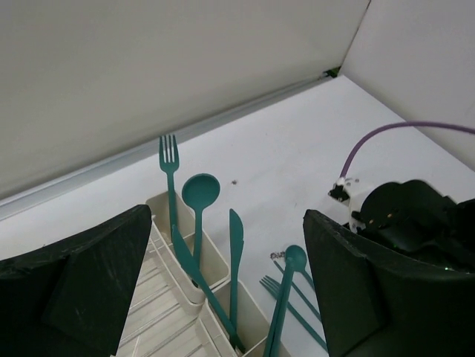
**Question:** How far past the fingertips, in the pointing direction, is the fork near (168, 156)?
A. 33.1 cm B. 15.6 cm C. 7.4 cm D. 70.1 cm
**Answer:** B

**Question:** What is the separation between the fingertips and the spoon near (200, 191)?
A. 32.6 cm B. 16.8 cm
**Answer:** B

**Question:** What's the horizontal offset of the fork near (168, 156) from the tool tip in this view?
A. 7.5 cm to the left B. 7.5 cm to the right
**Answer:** A

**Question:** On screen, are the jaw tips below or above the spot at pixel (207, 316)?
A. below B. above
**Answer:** B

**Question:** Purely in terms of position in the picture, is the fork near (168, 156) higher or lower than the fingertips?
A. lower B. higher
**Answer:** B

